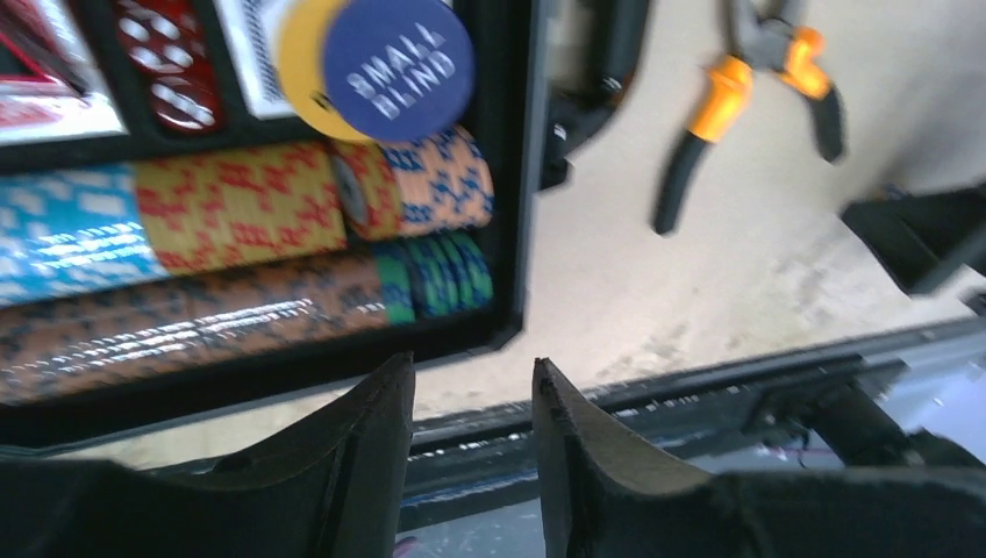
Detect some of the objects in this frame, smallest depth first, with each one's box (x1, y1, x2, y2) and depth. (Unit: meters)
yellow poker chip: [276, 0, 372, 143]; 0.143 m
blue poker chip: [322, 0, 474, 142]; 0.154 m
black poker chip tray: [0, 0, 549, 456]; 0.168 m
orange poker chip: [330, 142, 403, 241]; 0.169 m
green poker chip: [371, 243, 415, 324]; 0.198 m
green poker chip: [420, 237, 463, 312]; 0.203 m
green poker chip: [435, 235, 480, 310]; 0.204 m
green poker chip: [405, 239, 450, 317]; 0.207 m
green poker chip: [450, 231, 493, 307]; 0.210 m
orange and black pliers: [652, 0, 844, 235]; 0.218 m
black plastic part: [652, 130, 709, 235]; 0.245 m
black plastic part: [805, 84, 845, 163]; 0.253 m
black plastic part: [842, 185, 986, 295]; 0.284 m

